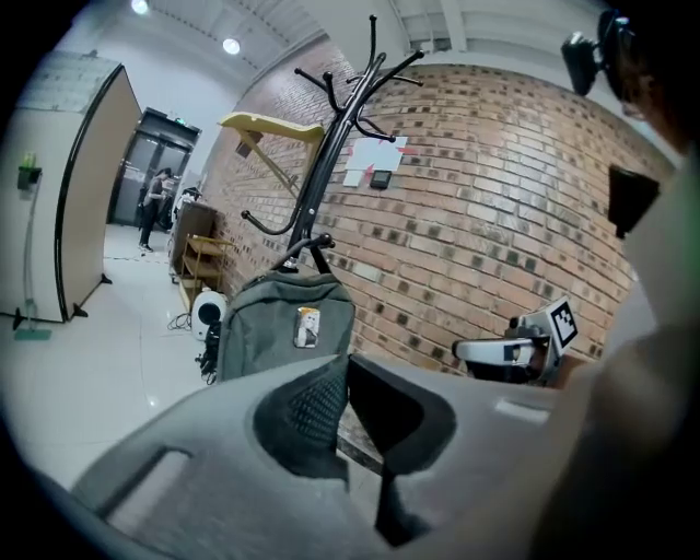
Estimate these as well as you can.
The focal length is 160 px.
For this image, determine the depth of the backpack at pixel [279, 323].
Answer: 0.26 meters
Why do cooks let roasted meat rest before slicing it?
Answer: Resting helps the meat hold on to its juices, so less runs out when it's cut.
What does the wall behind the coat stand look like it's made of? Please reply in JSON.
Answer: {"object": "wall", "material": "brick"}
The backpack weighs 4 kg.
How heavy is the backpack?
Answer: The backpack weighs 4 kg.
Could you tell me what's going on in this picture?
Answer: It's a wide, fisheye-style view of an indoor space with a brick wall, a black coat stand, a dark green-grey backpack and a person standing in the background, with grey gripper jaws in front.
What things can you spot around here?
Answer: Backpack, coat stand, brick wall, broom, partition, person, doors
